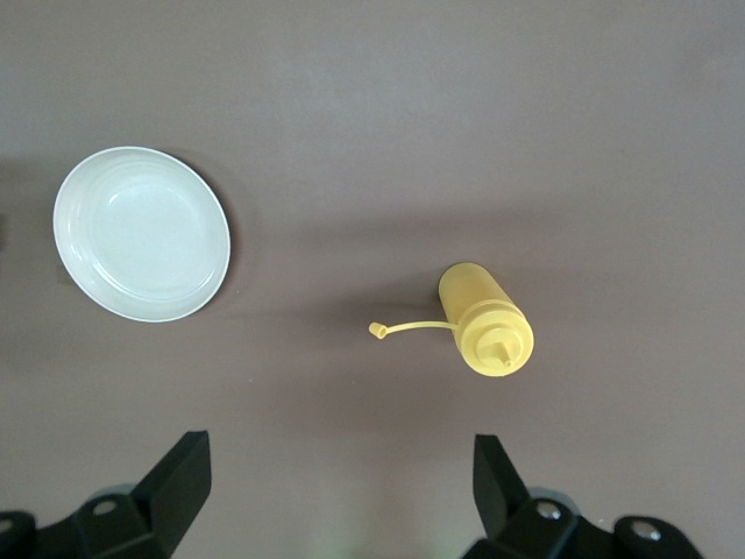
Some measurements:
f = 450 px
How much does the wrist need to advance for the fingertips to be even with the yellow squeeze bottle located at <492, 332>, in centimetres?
About 18.1 centimetres, forward only.
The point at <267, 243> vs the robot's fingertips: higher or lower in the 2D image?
The point at <267, 243> is higher in the 2D image.
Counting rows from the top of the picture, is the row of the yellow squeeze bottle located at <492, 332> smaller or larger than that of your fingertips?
The row number is smaller for the yellow squeeze bottle located at <492, 332>.
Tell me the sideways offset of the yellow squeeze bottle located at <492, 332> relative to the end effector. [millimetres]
Something like 103 millimetres right.
